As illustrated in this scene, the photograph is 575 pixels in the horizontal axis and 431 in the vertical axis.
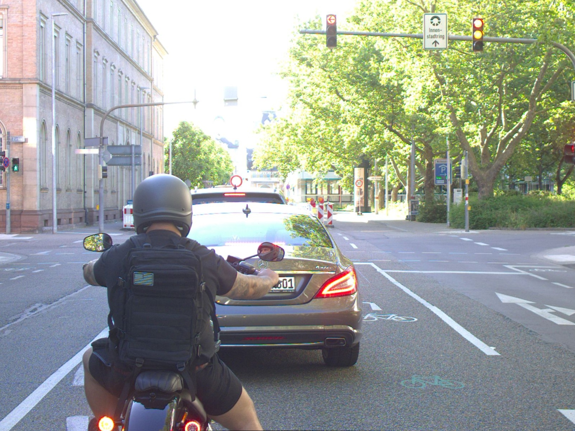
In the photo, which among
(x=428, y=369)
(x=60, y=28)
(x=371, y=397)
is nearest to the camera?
(x=371, y=397)

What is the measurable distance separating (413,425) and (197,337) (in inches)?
142

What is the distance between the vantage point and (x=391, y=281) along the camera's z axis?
21648 millimetres

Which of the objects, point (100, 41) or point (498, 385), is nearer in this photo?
point (498, 385)

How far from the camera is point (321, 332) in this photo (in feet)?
31.8

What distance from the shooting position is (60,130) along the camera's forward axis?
51.3m

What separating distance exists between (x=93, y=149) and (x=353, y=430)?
147ft

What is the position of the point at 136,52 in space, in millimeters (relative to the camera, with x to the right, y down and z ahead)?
(-9046, -9720, 73729)

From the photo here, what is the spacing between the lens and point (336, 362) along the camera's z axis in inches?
419

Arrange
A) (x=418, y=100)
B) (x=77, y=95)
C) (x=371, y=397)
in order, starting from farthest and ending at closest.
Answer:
1. (x=418, y=100)
2. (x=77, y=95)
3. (x=371, y=397)

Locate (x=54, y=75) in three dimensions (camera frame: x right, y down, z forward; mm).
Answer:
(-9614, -5741, 50599)

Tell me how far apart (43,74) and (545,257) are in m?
24.3

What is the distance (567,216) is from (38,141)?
73.2ft

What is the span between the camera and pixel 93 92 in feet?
196

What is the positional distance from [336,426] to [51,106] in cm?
4264

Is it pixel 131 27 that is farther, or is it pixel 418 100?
pixel 131 27

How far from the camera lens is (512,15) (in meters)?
49.2

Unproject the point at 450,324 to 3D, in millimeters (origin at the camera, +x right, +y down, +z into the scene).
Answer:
(1929, 1286, 14593)

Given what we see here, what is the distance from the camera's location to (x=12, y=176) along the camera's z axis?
1926 inches

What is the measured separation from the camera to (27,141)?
4821 cm

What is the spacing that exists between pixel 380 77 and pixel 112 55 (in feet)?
49.8

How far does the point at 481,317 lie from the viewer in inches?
611

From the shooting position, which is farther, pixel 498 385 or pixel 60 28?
pixel 60 28
